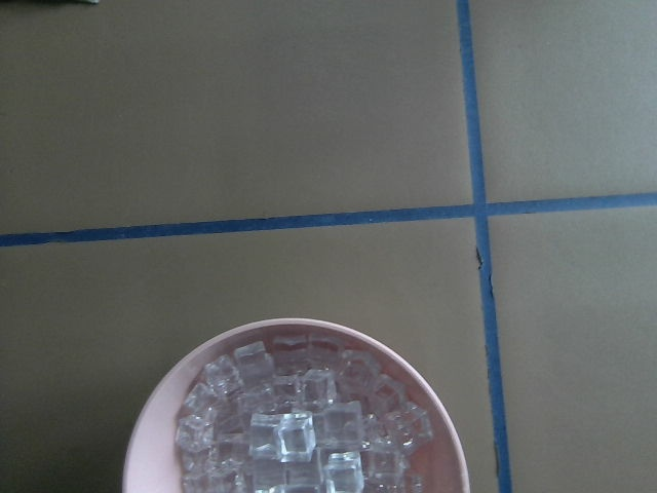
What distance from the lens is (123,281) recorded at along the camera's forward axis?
387mm

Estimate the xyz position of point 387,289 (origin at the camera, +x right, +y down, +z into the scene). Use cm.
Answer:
(4.6, 3.5, 37.8)

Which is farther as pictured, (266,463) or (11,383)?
(11,383)

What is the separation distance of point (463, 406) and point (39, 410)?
0.340m

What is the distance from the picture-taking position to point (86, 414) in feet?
1.252

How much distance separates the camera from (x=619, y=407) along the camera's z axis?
36.6cm

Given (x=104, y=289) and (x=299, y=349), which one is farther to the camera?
(x=104, y=289)

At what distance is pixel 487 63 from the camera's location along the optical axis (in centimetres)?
38.6

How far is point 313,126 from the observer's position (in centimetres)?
38.9

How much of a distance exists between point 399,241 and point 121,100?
10.21 inches

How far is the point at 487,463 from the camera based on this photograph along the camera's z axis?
0.367 metres

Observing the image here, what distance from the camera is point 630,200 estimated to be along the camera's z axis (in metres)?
0.375

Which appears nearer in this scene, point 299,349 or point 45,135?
point 299,349

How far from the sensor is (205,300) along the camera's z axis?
15.10 inches

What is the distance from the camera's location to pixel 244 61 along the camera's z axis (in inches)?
15.53

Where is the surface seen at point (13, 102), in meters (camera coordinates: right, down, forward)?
(-0.268, -0.121, 0.400)

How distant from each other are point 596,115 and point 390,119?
0.165 m

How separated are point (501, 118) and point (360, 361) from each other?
0.224 metres

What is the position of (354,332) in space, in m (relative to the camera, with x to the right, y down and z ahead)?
(0.015, 0.052, 0.281)

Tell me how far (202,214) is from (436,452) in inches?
9.78

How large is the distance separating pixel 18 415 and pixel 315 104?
0.350 metres
